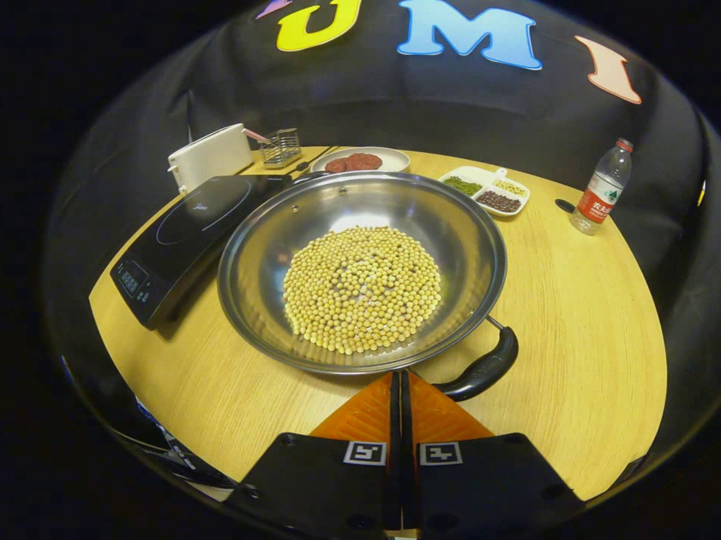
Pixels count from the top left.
the surface at (532, 346) observed depth (centimeters) ... 19
depth reading for the surface at (412, 152) (centimeters) ... 57
the surface at (223, 383)-the surface at (374, 409) closer to camera ... surface at (374, 409)
which farther the surface at (322, 131) or the surface at (562, 416) ... surface at (322, 131)
camera-to-surface at (410, 114) distance (centimeters) ... 51
the surface at (322, 131) → the surface at (374, 409) length (centimeters) ... 80
true distance the surface at (412, 152) to the surface at (223, 383) (centimeters) ... 68
